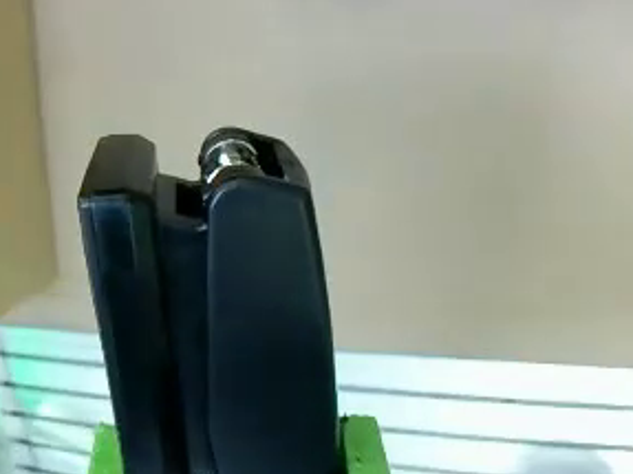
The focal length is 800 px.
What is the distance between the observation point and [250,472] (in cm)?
12.1

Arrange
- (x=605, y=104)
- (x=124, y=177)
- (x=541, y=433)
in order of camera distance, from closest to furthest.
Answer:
(x=124, y=177)
(x=605, y=104)
(x=541, y=433)

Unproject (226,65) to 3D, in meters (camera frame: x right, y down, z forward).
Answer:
(-0.037, -0.072, 0.328)

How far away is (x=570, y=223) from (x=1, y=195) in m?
0.239

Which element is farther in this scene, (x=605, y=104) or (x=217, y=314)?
(x=605, y=104)

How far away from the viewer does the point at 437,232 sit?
0.328 meters

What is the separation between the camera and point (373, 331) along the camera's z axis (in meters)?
0.353

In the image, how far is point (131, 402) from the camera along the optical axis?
0.113 metres

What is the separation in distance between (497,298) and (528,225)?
35mm

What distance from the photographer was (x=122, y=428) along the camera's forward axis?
0.374ft

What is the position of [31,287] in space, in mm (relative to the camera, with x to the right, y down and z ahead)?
(-132, 23, 356)

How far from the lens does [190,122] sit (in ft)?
1.125

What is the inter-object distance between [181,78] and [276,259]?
24.0cm

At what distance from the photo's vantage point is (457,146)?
31.3 centimetres

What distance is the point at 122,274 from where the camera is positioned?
0.107 metres

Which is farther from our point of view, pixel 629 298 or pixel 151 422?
pixel 629 298

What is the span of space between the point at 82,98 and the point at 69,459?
1.318ft

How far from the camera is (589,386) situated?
483 mm

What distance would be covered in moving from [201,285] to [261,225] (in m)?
0.012

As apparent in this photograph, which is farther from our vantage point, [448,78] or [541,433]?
[541,433]

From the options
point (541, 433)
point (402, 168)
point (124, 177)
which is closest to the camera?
point (124, 177)

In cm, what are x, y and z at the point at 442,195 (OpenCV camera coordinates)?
(5.1, -1.7, 32.2)

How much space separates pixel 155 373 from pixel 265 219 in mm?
27
